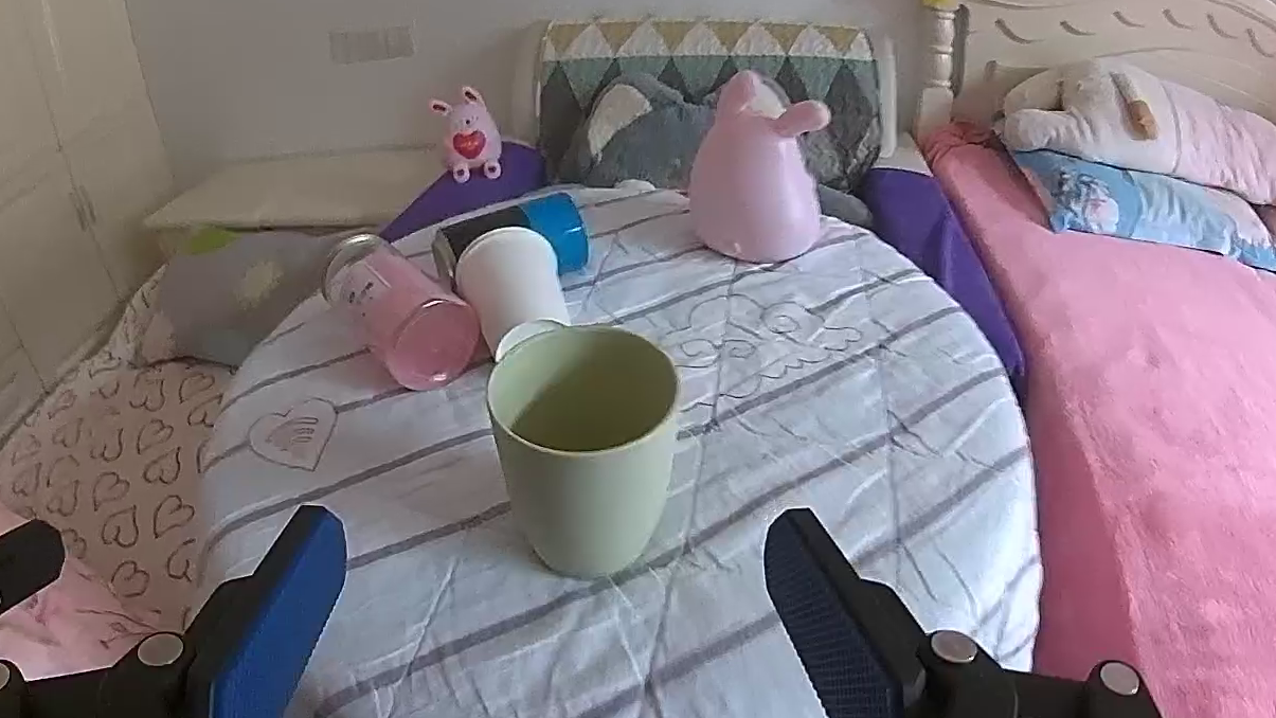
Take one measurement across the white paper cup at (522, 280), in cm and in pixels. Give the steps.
Physical span ≈ 6.5 cm
Edges: (469, 304), (557, 265)
Apparent span = sqrt((557 - 469)^2 + (304 - 265)^2) = 96 px
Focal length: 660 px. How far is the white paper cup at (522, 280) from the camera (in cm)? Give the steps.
Distance from the camera = focal length * physical span / apparent span = 660 * 6.5 / 96 = 44.7 cm
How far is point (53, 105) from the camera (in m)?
1.436
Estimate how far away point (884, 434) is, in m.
0.344
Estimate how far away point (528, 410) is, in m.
0.285
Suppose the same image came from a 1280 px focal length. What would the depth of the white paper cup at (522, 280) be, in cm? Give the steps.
Distance from the camera = focal length * physical span / apparent span = 1280 * 6.5 / 96 = 86.7 cm
